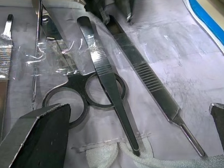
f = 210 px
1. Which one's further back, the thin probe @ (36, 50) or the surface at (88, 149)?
The thin probe @ (36, 50).
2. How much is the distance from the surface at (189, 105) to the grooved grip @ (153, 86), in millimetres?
~23 millimetres
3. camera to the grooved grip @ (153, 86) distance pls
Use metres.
0.125 metres, roughly.
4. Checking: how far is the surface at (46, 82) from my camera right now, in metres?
Maybe 0.124 metres.
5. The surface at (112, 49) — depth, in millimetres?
Roughly 151 millimetres from the viewpoint.
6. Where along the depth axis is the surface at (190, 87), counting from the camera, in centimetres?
12.5 centimetres, roughly.
